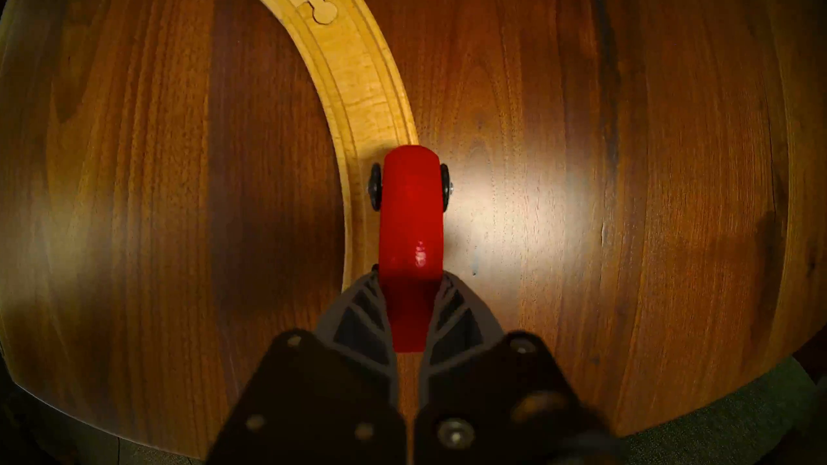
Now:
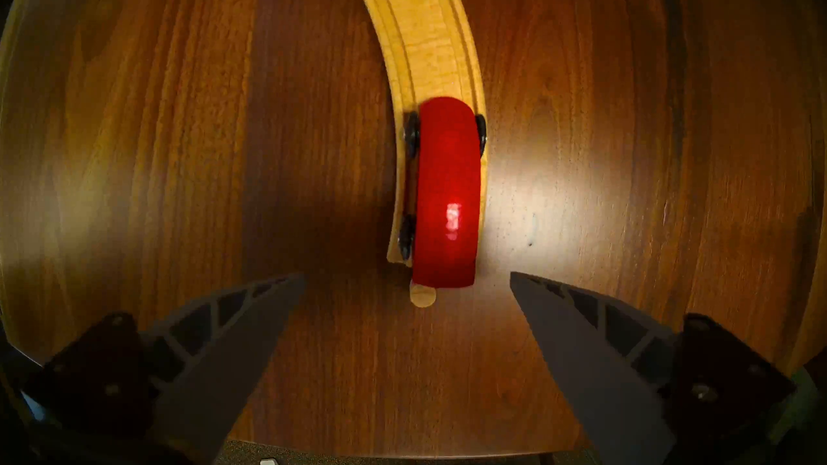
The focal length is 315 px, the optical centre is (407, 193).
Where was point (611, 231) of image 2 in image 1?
[550, 255]
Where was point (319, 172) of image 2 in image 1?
[277, 220]
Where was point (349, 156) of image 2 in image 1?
[303, 203]
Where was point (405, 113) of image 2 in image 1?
[351, 167]
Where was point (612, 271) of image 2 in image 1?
[554, 293]
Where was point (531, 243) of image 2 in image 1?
[475, 272]
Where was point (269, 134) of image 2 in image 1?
[229, 188]
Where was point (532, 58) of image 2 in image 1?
[465, 104]
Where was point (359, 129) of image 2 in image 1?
[311, 179]
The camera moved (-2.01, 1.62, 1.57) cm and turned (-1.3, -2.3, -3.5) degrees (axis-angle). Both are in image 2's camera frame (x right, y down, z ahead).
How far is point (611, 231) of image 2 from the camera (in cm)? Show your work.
In image 1: (550, 255)
Lens distortion: too large to triangulate
Depth by eye ≈ 15.1 cm
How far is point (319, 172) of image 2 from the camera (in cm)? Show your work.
In image 1: (277, 220)
Lens distortion: small
Without the rotation = (277, 220) rotated by (1.3, 2.3, 3.5) degrees = (291, 205)
Disparity in y = 205 − 172 = 33 px
Pixels from centre = 205 − 193 = 12 px
Depth = (focal length × move down − pixels from centre × move ahead) ÷ disparity = (315 × 1.62 − 12 × 1.57) ÷ 33 = (510.3 − 18.84) ÷ 33 = 491.46 ÷ 33 = 14.9 cm
